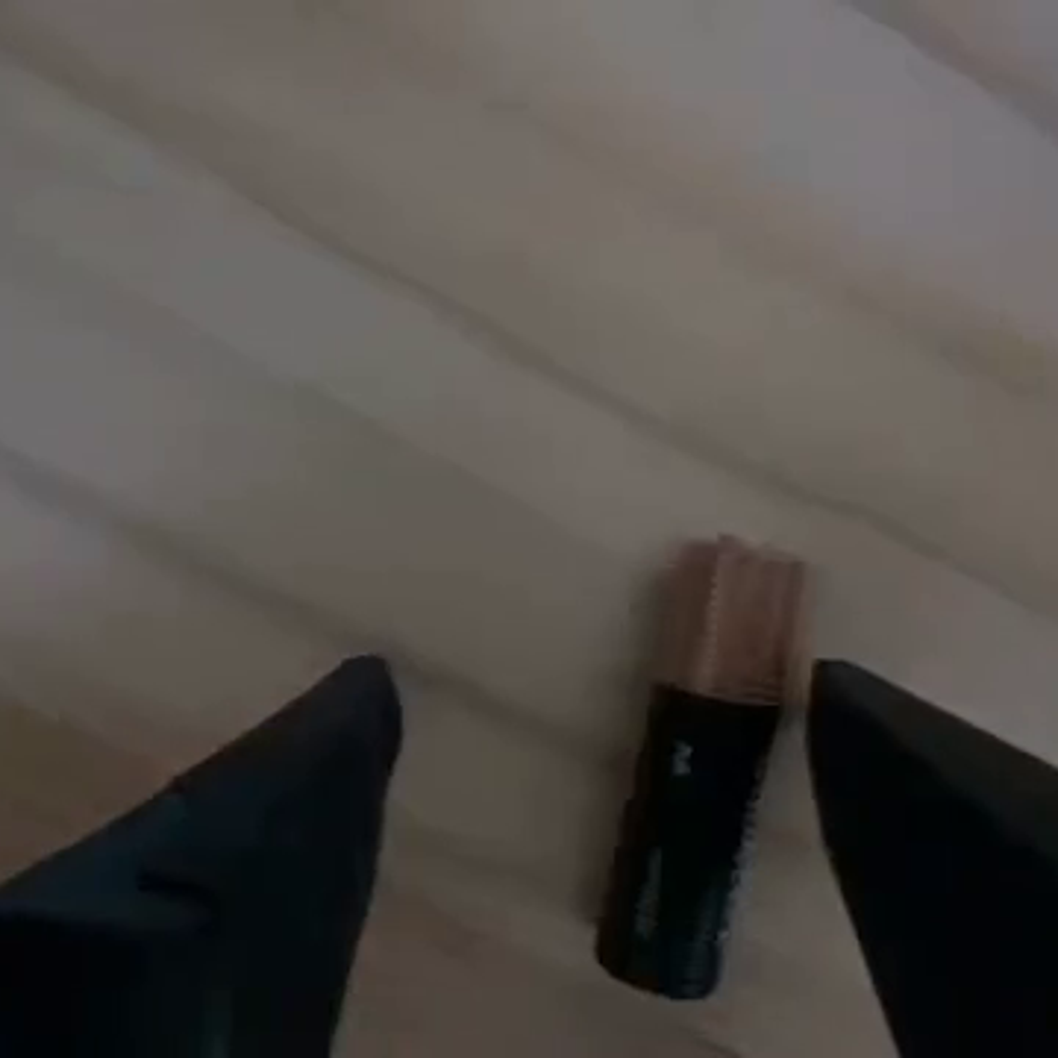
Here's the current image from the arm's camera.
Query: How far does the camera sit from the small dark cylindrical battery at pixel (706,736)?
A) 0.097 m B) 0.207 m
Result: A
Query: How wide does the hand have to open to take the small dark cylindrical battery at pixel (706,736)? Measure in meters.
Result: 0.012 m
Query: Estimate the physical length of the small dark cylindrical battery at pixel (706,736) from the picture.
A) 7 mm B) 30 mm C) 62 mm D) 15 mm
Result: B
